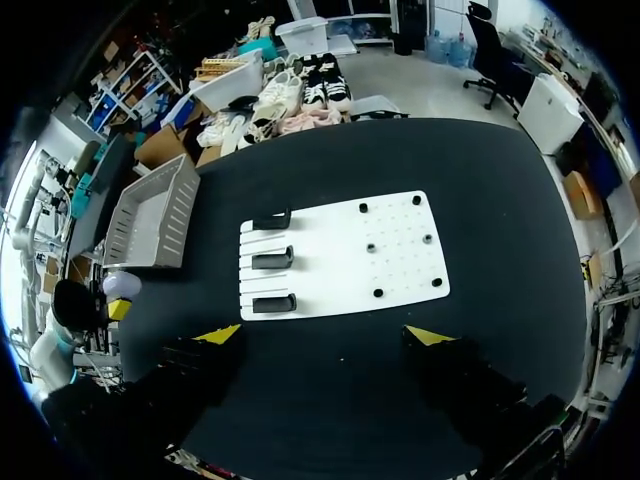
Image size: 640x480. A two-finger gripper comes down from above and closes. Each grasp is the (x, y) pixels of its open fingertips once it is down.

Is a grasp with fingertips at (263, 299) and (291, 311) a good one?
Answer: No

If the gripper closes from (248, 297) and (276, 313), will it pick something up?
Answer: No

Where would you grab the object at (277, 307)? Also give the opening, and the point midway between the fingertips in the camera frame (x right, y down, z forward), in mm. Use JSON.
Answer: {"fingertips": [[278, 289], [281, 320]], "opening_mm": 43, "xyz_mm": [-61, 74, 278]}

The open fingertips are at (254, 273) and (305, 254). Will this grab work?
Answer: Yes

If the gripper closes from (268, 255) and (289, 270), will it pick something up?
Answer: No

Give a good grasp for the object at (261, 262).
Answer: [[277, 249], [279, 277]]

